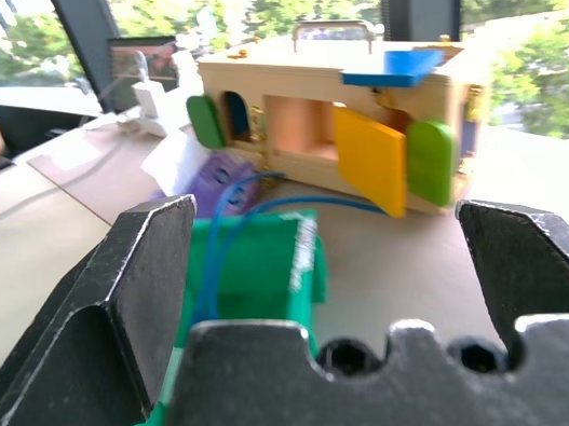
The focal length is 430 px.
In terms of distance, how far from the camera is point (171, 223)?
8.8 cm

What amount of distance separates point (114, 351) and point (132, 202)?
0.519 metres

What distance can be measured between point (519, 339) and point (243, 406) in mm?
34

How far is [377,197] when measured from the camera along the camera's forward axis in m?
0.385

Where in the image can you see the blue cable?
(212, 247)

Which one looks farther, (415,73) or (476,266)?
(415,73)

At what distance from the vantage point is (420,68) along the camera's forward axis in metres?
0.324

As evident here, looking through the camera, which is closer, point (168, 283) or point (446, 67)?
point (168, 283)

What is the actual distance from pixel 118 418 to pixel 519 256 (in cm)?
7.3

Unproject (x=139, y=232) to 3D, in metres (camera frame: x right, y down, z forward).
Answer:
(-0.024, 0.003, 0.073)

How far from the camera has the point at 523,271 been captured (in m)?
0.074

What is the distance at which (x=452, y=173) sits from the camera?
0.375m

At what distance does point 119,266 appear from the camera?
65mm

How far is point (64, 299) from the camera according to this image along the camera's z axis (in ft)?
0.202

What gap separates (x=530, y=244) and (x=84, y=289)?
0.072m

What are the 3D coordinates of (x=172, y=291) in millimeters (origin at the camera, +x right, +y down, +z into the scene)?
(-22, 16, 87)

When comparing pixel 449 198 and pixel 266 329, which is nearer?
pixel 266 329

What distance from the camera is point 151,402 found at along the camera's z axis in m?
0.073
